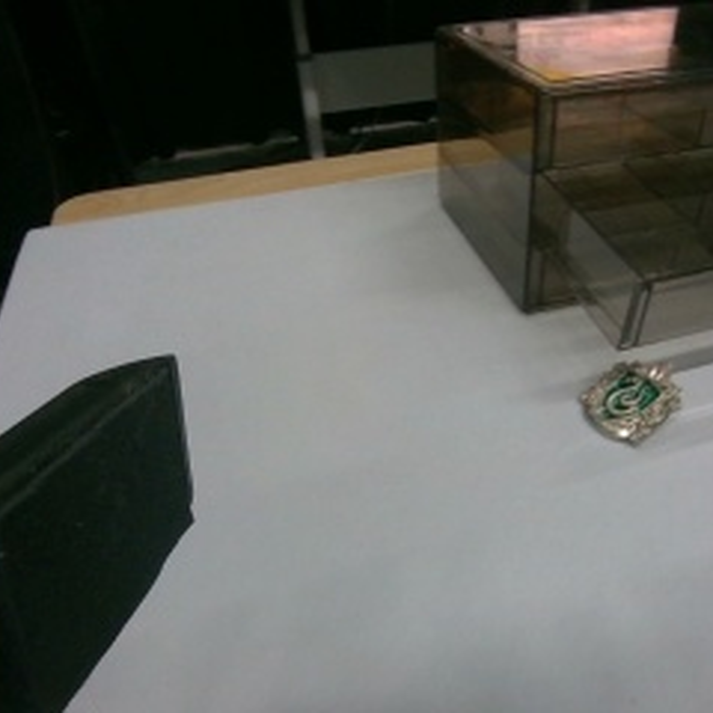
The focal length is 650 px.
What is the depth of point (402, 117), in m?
2.065
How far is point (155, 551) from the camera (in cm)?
8.0
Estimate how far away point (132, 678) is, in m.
0.182
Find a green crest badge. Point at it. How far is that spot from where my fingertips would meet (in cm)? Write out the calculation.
Where the fingertips would meet: pixel (501, 393), depth ≈ 11.2 cm
Green crest badge: pixel (634, 396), depth ≈ 25.4 cm
Forward = object depth - fingertip depth = 25.4 - 11.2 = 14.2 cm
Right of the fingertips ≈ 6.6 cm
Down from the fingertips ≈ 1.0 cm
Total distance = √(forward² + right² + down²) = √(14.2² + 6.6² + 1.0²) = 15.7 cm
